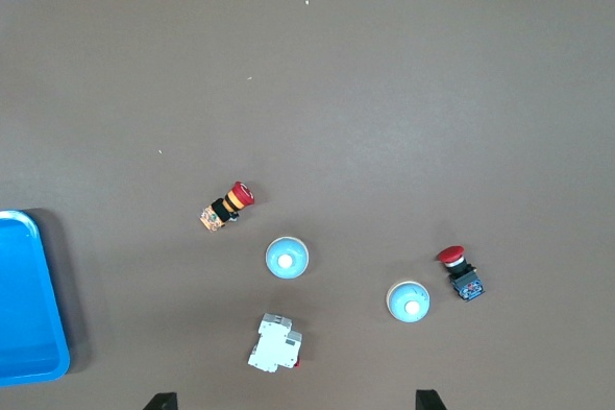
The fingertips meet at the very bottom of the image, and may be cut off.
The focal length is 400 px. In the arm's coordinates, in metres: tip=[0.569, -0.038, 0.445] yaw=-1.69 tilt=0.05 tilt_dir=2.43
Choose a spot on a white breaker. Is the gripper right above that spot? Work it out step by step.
White breaker: at (277, 346)
Going straight down, the gripper lands at: (321, 244)
Gap right in the image ≈ -0.066 m
Gap up in the image ≈ -0.148 m
Image right, in the arm's axes = (cos(yaw), sin(yaw)) = (cos(-1.69), sin(-1.69)) = (-0.119, -0.993)
Image up, in the arm's axes = (-sin(yaw), cos(yaw)) = (0.993, -0.119)
Move = gap right × image right + gap up × image up = -0.066 × (-0.119, -0.993) + (-0.148) × (0.993, -0.119) = (-0.139, 0.083) m
Goal = tip + move = (0.569, -0.038) + (-0.139, 0.083) = (0.430, 0.045) m
Length of the move = √((-0.139)² + 0.083²) = 0.162 m
Lined up (within 0.02 m)? 0.162 ≥ 0.02, so no
